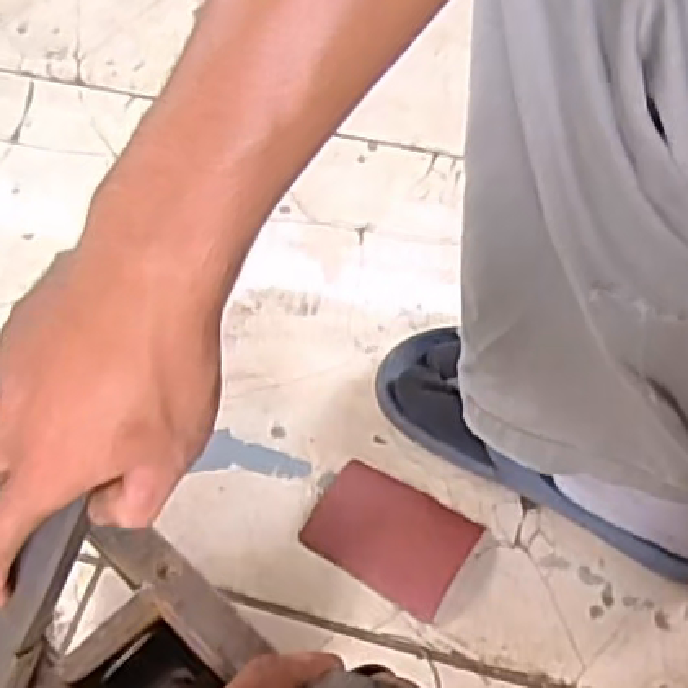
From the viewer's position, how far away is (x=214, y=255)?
0.989 ft

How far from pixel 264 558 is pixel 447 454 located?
0.452ft

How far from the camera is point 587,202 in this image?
14.23 inches

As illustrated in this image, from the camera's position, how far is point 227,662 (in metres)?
0.445

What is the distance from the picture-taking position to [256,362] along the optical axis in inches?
27.19

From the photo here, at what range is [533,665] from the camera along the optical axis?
0.573 m

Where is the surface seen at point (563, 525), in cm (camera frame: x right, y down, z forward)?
(14.3, 11.8, 61.7)

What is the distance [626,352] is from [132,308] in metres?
0.221

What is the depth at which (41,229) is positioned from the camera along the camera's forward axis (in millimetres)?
772

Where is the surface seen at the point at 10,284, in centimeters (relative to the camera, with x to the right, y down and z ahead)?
(-25.7, -4.6, 74.0)

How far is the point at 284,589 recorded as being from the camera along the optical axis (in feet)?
1.988

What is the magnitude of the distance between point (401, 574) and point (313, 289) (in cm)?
22.8

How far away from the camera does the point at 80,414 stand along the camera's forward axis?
0.324 m

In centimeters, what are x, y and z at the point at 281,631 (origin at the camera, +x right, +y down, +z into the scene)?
(-3.8, 17.8, 59.1)

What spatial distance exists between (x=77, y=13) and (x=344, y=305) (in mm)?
423

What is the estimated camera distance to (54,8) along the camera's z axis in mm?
906
